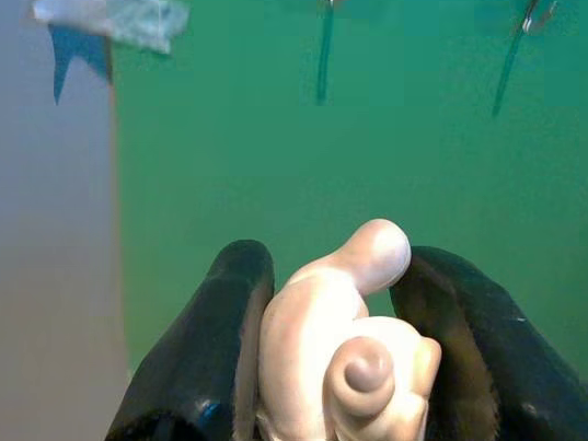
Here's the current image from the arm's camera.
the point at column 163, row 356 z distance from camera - 0.06 metres
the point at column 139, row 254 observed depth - 0.28 metres
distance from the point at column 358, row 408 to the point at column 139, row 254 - 0.24 metres
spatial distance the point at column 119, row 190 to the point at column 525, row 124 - 0.24 metres
